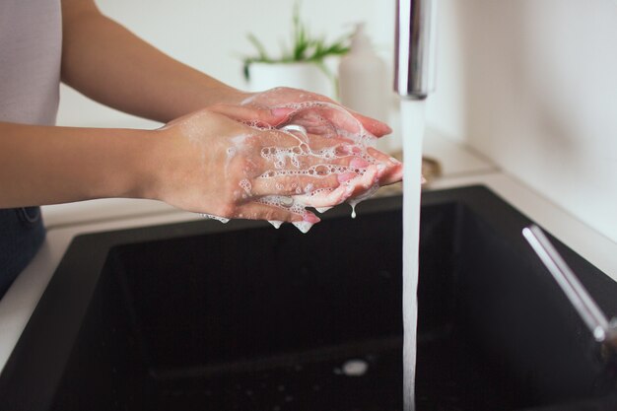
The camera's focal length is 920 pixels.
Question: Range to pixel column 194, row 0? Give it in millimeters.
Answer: I'd say 1483 millimeters.

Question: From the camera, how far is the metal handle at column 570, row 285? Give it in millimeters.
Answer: Maybe 741 millimeters.

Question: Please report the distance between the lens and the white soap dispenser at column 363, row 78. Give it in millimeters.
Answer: Roughly 1231 millimeters.

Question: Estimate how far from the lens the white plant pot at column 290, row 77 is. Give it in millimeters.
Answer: About 1290 millimeters from the camera.

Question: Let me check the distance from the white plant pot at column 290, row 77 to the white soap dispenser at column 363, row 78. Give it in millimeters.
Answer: My estimate is 116 millimeters.

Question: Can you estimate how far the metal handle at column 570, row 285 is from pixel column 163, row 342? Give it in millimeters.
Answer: About 501 millimeters.

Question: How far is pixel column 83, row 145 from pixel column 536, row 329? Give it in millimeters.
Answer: About 477 millimeters, straight-line.

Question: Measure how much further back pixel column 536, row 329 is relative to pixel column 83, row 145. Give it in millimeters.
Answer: About 132 millimeters further away.

